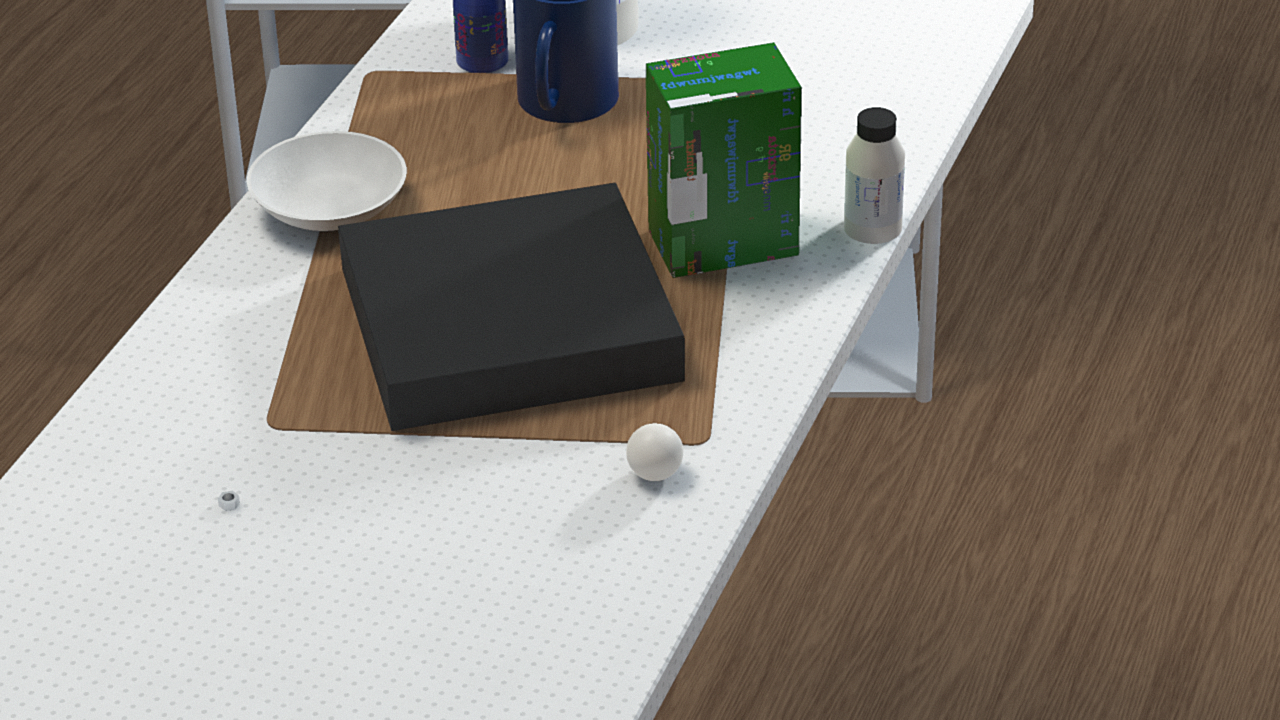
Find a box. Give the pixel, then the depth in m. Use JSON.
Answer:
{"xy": [723, 158], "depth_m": 2.241}

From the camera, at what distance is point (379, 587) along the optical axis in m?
2.02

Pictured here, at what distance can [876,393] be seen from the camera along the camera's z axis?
3685 mm

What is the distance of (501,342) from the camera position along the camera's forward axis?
2164 millimetres

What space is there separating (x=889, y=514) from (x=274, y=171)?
4.292 feet

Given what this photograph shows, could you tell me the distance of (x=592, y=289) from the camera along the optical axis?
2214 millimetres

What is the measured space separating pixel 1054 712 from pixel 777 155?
117.9 cm

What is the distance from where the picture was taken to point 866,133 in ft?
7.48

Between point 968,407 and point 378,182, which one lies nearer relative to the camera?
point 378,182

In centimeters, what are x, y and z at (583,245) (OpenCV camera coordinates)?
(-4.2, -8.5, 225.8)

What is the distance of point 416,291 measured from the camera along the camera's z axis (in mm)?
2215

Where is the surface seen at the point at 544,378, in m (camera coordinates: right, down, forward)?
(-0.068, 0.013, 2.158)

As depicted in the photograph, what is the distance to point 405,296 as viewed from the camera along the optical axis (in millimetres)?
2211

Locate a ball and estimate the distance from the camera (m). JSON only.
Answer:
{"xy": [654, 452], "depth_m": 2.081}

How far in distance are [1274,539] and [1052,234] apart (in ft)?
2.10

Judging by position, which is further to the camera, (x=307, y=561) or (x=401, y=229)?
(x=401, y=229)

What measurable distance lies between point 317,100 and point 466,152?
1318mm

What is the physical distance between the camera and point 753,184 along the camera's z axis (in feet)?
7.42

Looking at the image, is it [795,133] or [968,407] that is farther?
[968,407]
